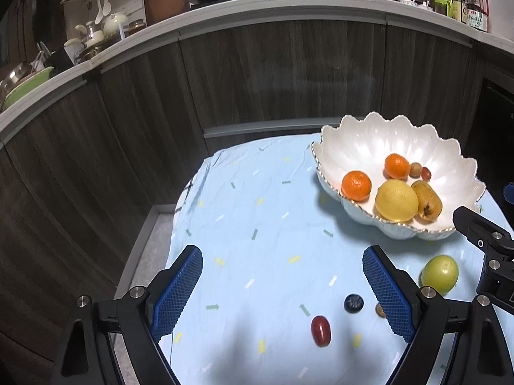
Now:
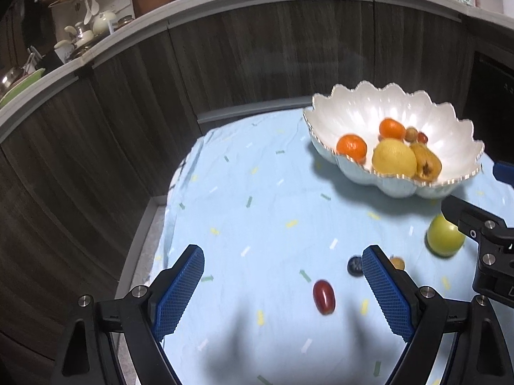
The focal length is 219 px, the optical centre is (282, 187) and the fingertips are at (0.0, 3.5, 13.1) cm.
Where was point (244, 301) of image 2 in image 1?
[246, 329]
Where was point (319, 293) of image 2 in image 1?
[316, 327]
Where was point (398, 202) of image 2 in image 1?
[398, 243]
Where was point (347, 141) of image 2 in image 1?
[353, 178]
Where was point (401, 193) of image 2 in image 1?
[401, 236]
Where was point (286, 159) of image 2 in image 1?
[292, 190]
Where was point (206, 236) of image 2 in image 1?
[212, 265]
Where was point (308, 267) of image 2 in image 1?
[308, 302]
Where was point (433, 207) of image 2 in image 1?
[432, 248]
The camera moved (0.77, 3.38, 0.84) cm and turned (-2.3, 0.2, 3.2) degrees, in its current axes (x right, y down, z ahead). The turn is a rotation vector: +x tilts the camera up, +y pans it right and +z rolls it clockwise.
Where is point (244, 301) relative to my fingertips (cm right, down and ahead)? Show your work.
Same point in image 1: (246, 329)
Lens distortion: too large to triangulate
Depth by eye ≈ 18.9 cm
Right of the camera ≈ -3.6 cm
Down from the camera ≈ 11.0 cm
Offset = (right, down, depth) - fingertips = (-3.6, 11.0, 18.9) - (0.0, 3.5, 13.1) = (-3.6, 7.5, 5.8) cm
If I closed now, would that point be between the fingertips? no
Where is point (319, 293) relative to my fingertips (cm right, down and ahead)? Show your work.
Same point in image 1: (316, 327)
Lens distortion: too large to triangulate
Depth by eye ≈ 17.8 cm
Right of the camera ≈ 3.3 cm
Down from the camera ≈ 9.4 cm
Offset = (right, down, depth) - fingertips = (3.3, 9.4, 17.8) - (0.0, 3.5, 13.1) = (3.3, 5.9, 4.7) cm
If I closed now, would that point be between the fingertips? no
